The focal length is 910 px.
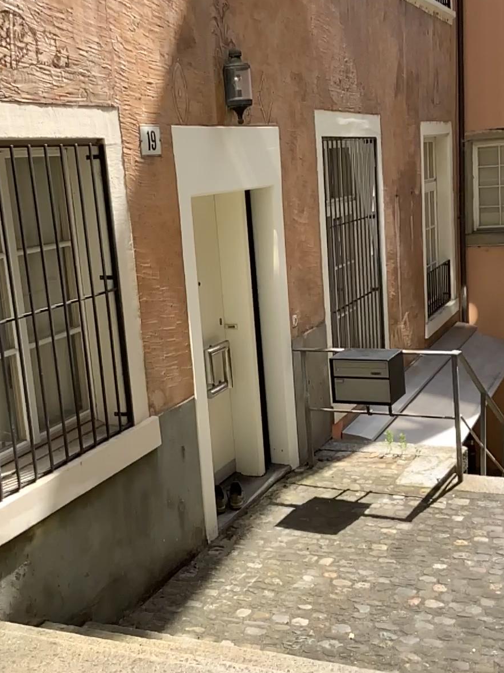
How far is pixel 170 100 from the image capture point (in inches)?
192

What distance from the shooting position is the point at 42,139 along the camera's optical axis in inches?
163

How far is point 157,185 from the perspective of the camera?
15.7 feet

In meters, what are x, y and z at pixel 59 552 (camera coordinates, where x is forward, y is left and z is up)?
(4.04, 0.86, -0.96)

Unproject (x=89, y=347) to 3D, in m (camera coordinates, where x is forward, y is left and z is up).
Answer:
(4.69, 0.84, -0.06)

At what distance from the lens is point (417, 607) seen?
438 centimetres

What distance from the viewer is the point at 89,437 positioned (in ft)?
14.9

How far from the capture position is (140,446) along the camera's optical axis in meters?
4.59

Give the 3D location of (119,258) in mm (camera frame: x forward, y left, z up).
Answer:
(4634, 679, 400)

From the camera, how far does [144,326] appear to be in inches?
187

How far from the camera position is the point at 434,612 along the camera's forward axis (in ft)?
14.2

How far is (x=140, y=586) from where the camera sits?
4.74 m
